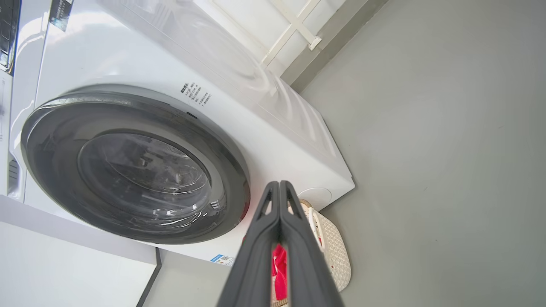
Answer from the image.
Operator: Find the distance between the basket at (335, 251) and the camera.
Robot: 46 cm
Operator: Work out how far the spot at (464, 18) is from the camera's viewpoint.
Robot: 57 cm
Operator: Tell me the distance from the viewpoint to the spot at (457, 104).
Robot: 49 cm
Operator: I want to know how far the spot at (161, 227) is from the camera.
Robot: 62 cm
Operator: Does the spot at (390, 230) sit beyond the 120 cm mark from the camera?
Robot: no
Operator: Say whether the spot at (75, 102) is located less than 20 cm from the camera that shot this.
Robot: no
